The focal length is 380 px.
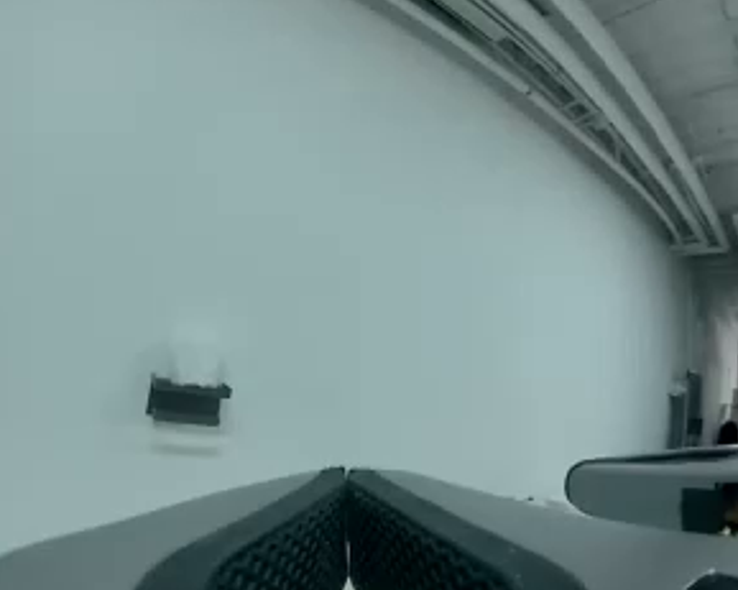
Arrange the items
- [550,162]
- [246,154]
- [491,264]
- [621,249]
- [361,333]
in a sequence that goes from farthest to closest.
1. [621,249]
2. [550,162]
3. [491,264]
4. [361,333]
5. [246,154]

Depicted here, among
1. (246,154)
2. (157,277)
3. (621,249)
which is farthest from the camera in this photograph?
(621,249)

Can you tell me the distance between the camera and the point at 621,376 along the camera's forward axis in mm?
2212

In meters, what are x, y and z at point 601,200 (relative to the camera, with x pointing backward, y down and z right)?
(-2.203, -0.587, 1.460)

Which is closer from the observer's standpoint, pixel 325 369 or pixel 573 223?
pixel 325 369

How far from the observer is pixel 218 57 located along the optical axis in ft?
3.020

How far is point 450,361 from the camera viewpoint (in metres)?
1.320

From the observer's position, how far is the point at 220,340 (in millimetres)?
888

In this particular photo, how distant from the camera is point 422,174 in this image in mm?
1313

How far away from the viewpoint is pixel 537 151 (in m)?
1.788

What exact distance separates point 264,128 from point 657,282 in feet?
10.636

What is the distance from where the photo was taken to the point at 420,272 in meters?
1.267

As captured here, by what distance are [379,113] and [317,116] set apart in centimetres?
24.4

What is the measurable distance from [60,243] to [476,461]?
147.0cm

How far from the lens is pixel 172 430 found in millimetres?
802

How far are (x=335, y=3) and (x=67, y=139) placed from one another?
1.001m

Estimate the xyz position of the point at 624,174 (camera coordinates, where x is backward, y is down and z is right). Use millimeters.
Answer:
(-2152, -749, 1615)

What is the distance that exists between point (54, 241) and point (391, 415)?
3.333 feet

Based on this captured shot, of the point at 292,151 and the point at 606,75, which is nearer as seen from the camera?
the point at 292,151

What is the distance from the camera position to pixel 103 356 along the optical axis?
2.396 ft

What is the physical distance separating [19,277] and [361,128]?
3.367ft

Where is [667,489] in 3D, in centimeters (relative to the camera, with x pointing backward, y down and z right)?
(-12.7, 7.9, 12.3)

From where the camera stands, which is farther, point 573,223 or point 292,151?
point 573,223
